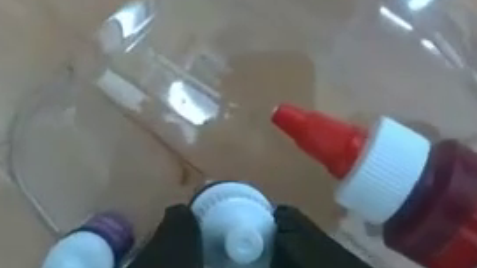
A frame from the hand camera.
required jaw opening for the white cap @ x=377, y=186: 1.5 centimetres
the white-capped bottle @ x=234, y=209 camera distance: 10.1 centimetres
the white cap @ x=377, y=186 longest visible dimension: 2.6 centimetres
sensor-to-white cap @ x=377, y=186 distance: 14.7 centimetres
